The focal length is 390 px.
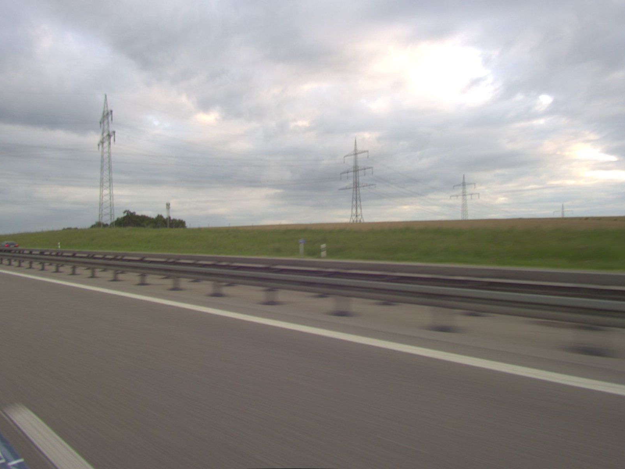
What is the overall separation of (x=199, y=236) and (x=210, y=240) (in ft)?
27.0

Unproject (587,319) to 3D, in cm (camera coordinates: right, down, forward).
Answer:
(343, 103, 505)

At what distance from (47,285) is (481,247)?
2243cm

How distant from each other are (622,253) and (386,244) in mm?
13755

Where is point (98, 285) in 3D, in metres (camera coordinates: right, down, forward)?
(-6.80, 1.59, 12.04)

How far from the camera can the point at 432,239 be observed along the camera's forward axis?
30303 mm

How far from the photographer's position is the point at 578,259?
2108cm

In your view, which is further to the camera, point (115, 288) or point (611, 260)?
point (611, 260)

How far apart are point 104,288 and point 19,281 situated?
15.3ft

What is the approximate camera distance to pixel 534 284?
7975 mm

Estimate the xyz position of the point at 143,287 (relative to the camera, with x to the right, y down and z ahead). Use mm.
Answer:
(-5294, 1620, 11945)

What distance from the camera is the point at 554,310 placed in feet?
17.5

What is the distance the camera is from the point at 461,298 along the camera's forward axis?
6073 mm

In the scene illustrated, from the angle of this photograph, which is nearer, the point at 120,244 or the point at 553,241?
the point at 553,241

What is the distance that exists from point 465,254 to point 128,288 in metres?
19.5

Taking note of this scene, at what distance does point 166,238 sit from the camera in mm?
53589

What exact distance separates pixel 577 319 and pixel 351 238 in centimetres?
2969

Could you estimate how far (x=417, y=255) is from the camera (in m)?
25.6

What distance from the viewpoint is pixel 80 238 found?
233 ft

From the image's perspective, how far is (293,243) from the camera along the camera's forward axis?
38025mm

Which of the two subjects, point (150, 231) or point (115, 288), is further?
point (150, 231)

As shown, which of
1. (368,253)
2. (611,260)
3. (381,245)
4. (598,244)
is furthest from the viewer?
(381,245)

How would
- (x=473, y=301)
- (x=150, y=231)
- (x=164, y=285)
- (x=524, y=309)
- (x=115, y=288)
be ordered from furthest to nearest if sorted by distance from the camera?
(x=150, y=231)
(x=164, y=285)
(x=115, y=288)
(x=473, y=301)
(x=524, y=309)
